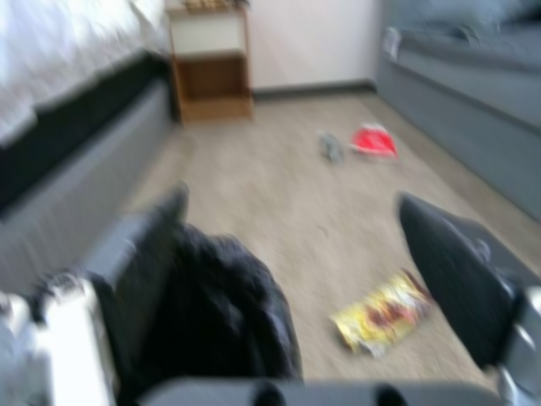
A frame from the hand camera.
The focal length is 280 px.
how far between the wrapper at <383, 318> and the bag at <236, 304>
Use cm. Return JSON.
{"answer_cm": 37.3}
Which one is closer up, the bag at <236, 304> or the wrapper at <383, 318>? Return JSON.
{"answer": "bag"}
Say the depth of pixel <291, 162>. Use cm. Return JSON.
{"answer_cm": 112.3}
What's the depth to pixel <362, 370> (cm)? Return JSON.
{"answer_cm": 48.4}
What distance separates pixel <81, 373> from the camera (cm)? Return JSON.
{"answer_cm": 6.2}
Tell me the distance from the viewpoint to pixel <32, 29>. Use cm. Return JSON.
{"answer_cm": 56.5}
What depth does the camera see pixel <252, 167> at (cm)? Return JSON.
{"answer_cm": 110.8}
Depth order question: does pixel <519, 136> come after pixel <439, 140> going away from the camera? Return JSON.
{"answer": false}
